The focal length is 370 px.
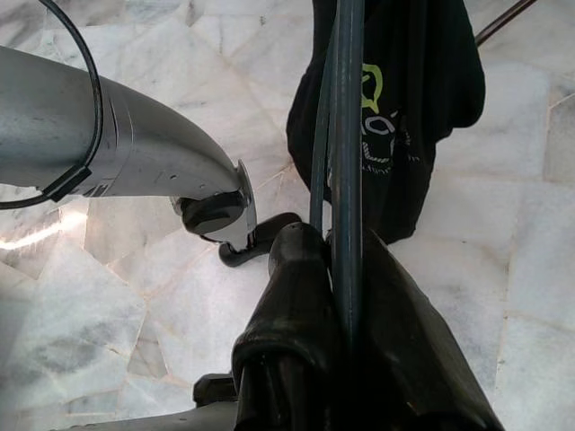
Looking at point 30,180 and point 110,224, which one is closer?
point 30,180

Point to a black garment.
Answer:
(404,108)

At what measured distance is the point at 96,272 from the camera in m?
0.836

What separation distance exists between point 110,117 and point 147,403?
0.674m

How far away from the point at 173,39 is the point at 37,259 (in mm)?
704

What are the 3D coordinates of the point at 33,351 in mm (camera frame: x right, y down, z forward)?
(-577, 316, 812)

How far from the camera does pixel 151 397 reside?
722mm

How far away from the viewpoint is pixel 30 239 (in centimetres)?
91.0

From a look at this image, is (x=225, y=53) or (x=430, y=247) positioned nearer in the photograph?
(x=430, y=247)

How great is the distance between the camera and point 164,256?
0.809 metres

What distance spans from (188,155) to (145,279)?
57.1 cm

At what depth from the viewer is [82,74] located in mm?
242

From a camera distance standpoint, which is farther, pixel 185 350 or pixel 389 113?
pixel 185 350

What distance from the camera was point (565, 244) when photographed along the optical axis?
0.661m

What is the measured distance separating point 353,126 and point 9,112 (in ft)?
0.716

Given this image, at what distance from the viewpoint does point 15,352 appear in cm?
82.2

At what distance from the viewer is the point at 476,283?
26.55 inches

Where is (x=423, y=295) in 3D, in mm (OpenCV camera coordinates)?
(26, 16, 67)
